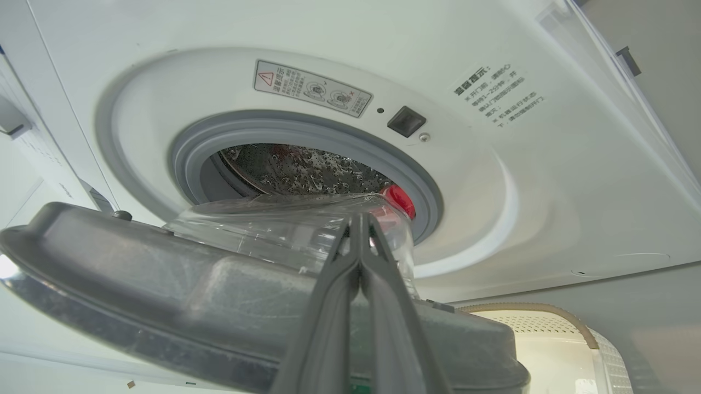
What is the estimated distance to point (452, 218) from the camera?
0.713 feet

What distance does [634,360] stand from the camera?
0.984ft

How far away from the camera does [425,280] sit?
0.330 metres

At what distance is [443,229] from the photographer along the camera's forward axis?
0.744ft

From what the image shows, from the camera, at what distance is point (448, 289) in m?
0.332

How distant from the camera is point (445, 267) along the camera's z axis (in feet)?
0.934
